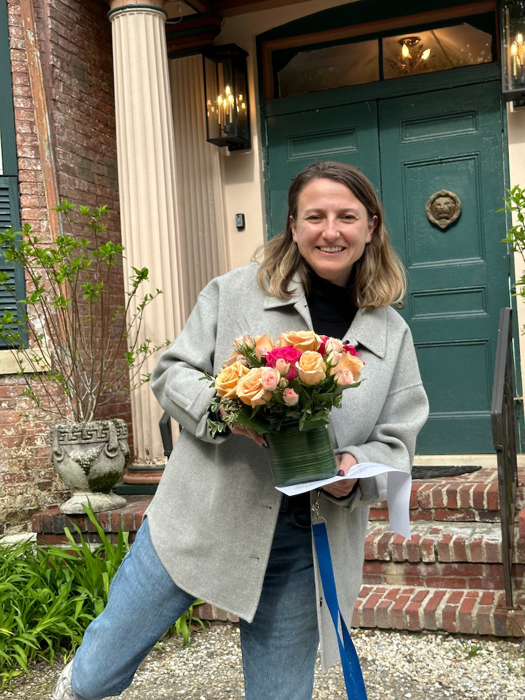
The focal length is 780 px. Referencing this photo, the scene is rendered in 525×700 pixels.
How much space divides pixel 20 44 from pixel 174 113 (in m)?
1.33

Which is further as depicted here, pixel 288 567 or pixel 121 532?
pixel 121 532

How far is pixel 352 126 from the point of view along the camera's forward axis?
604cm

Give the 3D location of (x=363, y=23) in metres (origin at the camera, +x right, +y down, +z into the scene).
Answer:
(0.78, -2.51, 6.00)

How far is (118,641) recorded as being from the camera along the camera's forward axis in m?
2.02

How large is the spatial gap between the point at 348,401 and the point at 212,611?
8.35 ft

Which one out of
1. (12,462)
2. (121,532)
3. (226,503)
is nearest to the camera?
(226,503)

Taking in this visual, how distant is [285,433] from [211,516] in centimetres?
35

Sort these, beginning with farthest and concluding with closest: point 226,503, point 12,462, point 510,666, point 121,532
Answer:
point 12,462
point 121,532
point 510,666
point 226,503

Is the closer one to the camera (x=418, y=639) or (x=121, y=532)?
(x=418, y=639)

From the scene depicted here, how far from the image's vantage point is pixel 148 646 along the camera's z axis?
2080 mm

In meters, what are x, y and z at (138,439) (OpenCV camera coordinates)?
(-0.85, 0.62, 5.36)

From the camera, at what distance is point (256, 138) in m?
6.29

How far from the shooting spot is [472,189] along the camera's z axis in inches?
225

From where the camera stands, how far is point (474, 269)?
573 centimetres

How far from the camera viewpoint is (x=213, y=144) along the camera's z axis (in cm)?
625

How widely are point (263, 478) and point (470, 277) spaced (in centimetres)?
410

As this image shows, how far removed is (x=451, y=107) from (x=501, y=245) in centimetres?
109

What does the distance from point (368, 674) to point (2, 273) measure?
3.21 metres

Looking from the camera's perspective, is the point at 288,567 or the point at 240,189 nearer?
the point at 288,567

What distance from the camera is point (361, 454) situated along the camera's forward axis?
2.04 meters

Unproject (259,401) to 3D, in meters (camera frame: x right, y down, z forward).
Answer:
(-0.01, 0.12, 1.76)

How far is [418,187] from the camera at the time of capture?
5.89 meters
